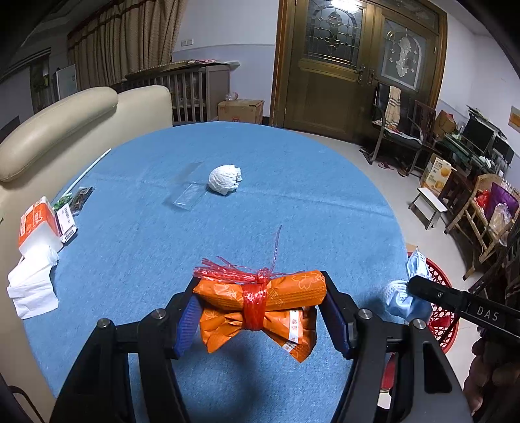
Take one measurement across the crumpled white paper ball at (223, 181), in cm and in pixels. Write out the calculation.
Physical size ≈ 5.5 cm
Endpoints: (218, 192), (231, 165)
Apparent size = √((231 - 218)² + (192 - 165)²) = 30 px
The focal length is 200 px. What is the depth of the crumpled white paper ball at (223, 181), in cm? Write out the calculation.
Distance = focal length × physical size / apparent size = 200 × 5.5 / 30 = 36.7 cm
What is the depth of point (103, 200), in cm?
33.4
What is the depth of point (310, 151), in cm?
52.8
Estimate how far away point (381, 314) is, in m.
0.203
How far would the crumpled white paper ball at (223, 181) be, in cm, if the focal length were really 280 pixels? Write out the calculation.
Distance = focal length × physical size / apparent size = 280 × 5.5 / 30 = 51.3 cm
